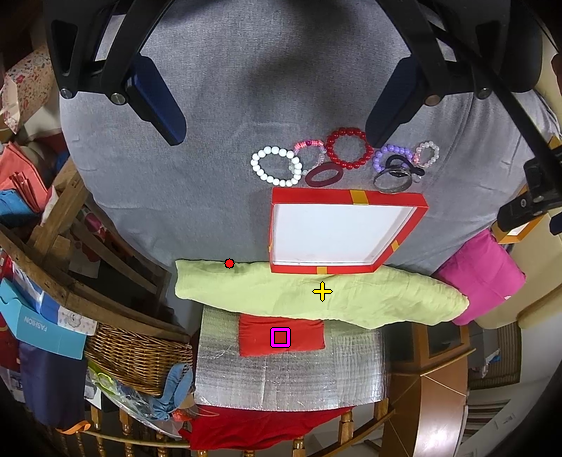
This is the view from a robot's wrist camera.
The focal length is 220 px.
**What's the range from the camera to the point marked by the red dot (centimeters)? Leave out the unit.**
53.6

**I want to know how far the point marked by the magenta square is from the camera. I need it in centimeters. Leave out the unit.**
87.3

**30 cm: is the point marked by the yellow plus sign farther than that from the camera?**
Yes.

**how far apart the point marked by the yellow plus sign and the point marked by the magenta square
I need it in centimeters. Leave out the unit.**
52.3

